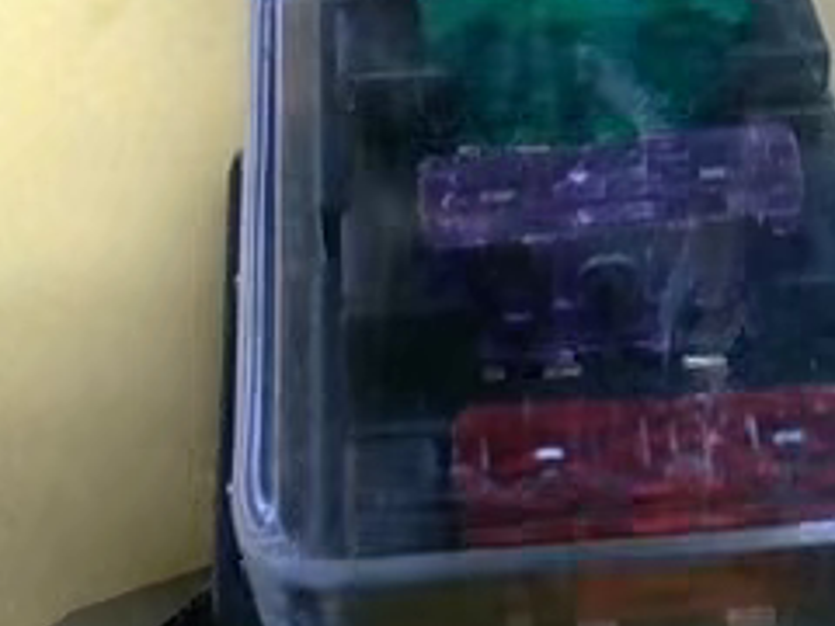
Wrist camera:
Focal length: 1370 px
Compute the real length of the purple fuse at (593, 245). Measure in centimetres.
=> 1.9 centimetres
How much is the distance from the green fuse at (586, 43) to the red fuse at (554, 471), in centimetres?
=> 3.3 centimetres
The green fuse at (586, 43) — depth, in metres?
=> 0.084 metres
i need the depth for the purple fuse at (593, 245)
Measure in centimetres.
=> 7.4 centimetres
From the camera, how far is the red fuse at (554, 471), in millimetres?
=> 65 millimetres
